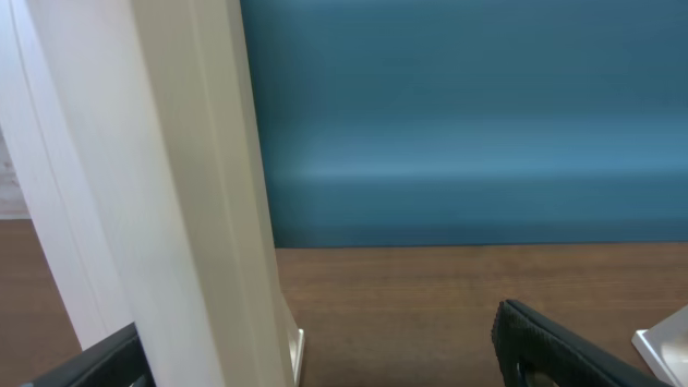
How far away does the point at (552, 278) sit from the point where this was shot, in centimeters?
34.1 cm
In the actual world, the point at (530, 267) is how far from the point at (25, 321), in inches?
19.6 in
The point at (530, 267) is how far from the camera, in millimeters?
355 mm
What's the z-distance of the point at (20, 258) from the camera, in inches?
16.6 in
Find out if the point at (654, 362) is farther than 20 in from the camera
no
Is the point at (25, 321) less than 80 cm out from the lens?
yes
